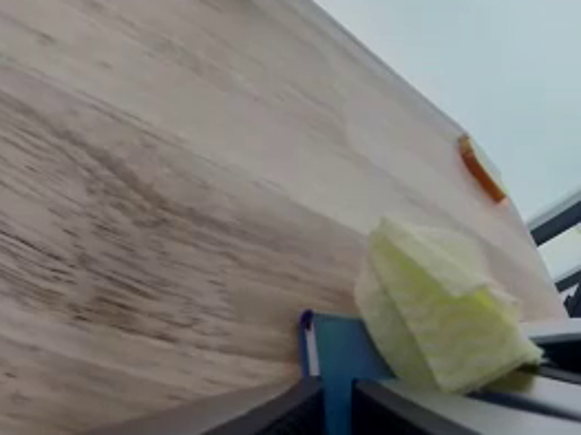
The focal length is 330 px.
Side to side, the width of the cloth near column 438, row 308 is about 50 mm.
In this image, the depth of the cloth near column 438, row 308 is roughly 110 mm.
